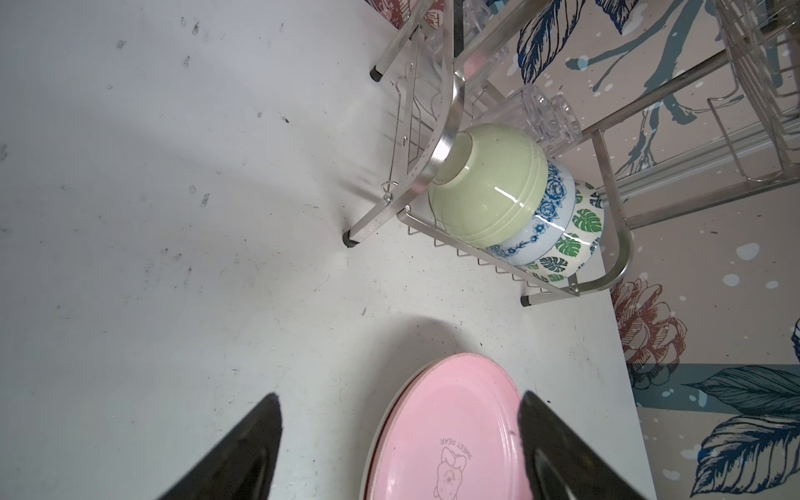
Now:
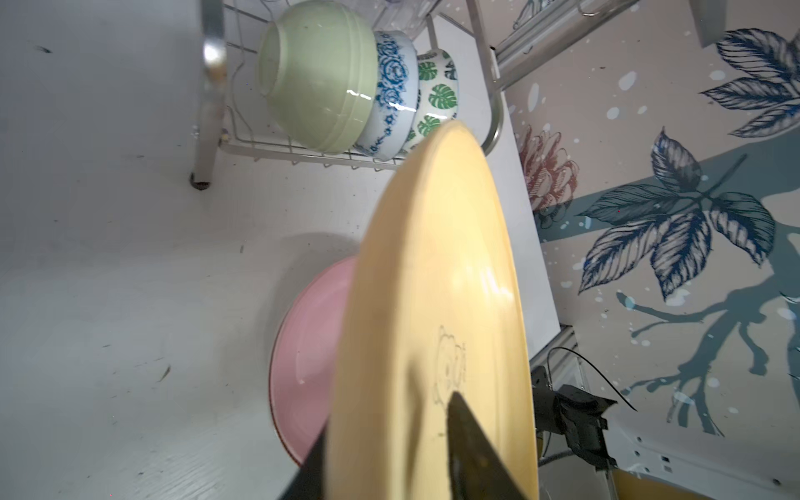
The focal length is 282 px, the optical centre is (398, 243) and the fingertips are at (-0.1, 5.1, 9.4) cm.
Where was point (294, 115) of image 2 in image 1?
[456, 204]
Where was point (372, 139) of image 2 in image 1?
[515, 242]
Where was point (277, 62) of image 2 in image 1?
[464, 162]
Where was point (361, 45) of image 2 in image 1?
[539, 164]
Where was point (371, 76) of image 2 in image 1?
[541, 189]
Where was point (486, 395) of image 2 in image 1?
out of view
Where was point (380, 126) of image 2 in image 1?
[528, 231]
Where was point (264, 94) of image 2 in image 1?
[436, 181]
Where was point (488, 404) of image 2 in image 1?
out of view
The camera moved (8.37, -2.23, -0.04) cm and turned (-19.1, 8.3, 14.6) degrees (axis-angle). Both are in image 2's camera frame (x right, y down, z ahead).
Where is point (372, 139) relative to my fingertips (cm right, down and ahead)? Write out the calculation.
Match in image 1: (515, 242)
Lens distortion: small
With the camera's turn undone = (515, 242) rotated by (19.1, -8.3, -14.6) degrees = (460, 122)
Disparity in x = 460 - 372 = 88 px
Pixels from centre = 460 - 398 = 62 px
Depth = (focal length × move right - pixels from centre × move ahead) / disparity = (282 × 8.37 - 62 × (-0.04)) / 88 = (2360.34 - (-2.48)) / 88 = 2362.82 / 88 = 26.9 cm
Right of the camera ≈ -2.5 cm
Down from the camera ≈ -9.3 cm
Offset = (right, down, depth) - fingertips = (-2.5, -9.3, 26.9) - (-0.1, 5.1, 9.4) = (-2.4, -14.4, 17.5) cm
Is that point where the fingertips would close? no
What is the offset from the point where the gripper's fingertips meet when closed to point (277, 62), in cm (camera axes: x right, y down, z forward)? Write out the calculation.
Match in image 1: (464, 162)
Lens distortion: small
With the camera's turn undone = (464, 162) rotated by (19.1, -8.3, -14.6) degrees = (391, 36)
Disparity in x = 391 - 277 = 114 px
Pixels from centre = 391 - 398 = -7 px
Depth = (focal length × move right - pixels from centre × move ahead) / disparity = (282 × 8.37 - (-7) × (-0.04)) / 114 = (2360.34 - 0.28) / 114 = 2360.06 / 114 = 20.7 cm
Right of the camera ≈ -8.9 cm
Down from the camera ≈ -12.5 cm
Offset = (right, down, depth) - fingertips = (-8.9, -12.5, 20.7) - (-0.1, 5.1, 9.4) = (-8.8, -17.6, 11.3) cm
Is that point where the fingertips would close? no
